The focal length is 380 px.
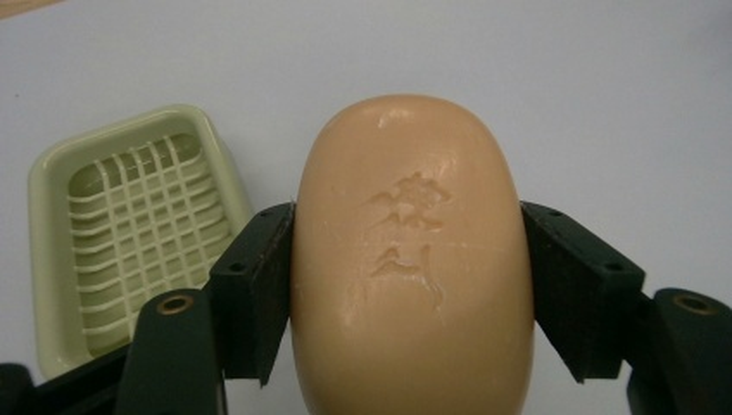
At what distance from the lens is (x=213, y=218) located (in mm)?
177

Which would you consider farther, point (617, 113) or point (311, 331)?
point (617, 113)

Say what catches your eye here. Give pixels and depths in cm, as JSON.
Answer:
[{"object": "pale green soap dish", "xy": [130, 227], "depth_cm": 17.6}, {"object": "peach soap bar", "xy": [411, 260], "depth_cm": 7.4}]

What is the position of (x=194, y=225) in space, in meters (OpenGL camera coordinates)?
(-0.081, -0.008, -0.176)

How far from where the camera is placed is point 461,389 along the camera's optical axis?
69 millimetres

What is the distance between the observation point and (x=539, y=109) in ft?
0.752

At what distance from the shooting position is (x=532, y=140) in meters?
0.218

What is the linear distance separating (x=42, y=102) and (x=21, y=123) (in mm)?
18

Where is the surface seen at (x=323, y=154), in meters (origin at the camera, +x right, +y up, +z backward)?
(-0.010, 0.013, -0.089)

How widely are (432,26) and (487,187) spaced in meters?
0.224

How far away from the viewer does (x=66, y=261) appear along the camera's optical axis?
0.517 ft

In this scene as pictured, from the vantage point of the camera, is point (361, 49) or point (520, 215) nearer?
point (520, 215)

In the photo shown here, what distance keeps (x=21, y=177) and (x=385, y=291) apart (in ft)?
0.795

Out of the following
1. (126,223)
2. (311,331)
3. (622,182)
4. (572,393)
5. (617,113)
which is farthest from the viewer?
(617,113)

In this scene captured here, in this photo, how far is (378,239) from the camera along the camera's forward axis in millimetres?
76

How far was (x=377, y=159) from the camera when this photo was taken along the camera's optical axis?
3.27 inches

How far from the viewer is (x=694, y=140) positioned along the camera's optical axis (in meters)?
0.217
